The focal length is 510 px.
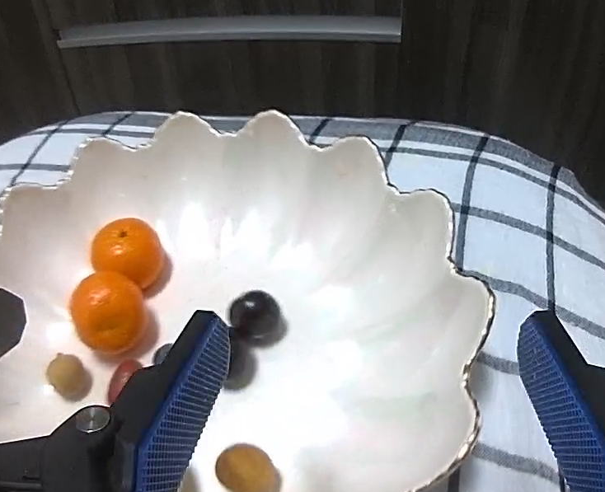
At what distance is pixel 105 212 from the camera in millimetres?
314

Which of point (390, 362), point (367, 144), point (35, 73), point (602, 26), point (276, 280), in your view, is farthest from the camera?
point (35, 73)

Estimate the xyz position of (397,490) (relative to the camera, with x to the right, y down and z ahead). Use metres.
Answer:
(0.032, 0.093, 0.173)

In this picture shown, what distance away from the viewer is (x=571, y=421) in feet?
0.267

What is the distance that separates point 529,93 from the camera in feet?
2.312

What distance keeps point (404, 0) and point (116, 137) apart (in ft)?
1.455

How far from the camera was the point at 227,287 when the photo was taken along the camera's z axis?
30.3 cm

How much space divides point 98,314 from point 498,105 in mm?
684

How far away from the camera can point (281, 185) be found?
31.0 cm

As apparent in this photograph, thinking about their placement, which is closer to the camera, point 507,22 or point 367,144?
point 367,144

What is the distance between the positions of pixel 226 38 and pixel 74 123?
34.9cm

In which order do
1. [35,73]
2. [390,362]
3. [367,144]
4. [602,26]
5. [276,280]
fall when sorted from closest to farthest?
[390,362] < [367,144] < [276,280] < [602,26] < [35,73]

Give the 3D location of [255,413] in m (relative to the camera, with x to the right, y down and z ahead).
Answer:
(-0.025, 0.084, 0.246)

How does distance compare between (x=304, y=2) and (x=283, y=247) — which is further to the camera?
(x=304, y=2)

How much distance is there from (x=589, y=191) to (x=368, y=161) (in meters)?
0.726

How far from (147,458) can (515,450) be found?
197mm

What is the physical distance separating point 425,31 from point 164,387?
0.688m

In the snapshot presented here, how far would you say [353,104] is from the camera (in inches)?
30.45

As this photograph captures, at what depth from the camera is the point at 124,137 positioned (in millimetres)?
418

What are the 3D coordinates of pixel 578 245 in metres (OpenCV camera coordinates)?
(0.174, 0.003, 0.291)

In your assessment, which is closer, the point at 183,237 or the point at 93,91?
the point at 183,237

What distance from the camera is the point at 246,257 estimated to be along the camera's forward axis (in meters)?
0.315

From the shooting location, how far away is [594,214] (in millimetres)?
313
